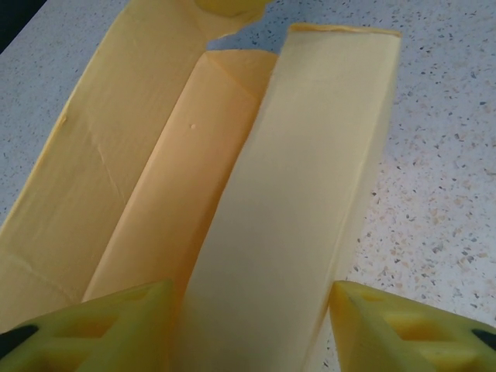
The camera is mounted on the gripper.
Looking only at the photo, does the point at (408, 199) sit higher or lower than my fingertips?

Higher

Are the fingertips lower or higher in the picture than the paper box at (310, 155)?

Lower

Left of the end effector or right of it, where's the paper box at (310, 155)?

Right

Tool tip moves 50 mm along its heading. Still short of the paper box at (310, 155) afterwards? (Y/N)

N

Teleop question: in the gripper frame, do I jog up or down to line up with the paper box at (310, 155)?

Up

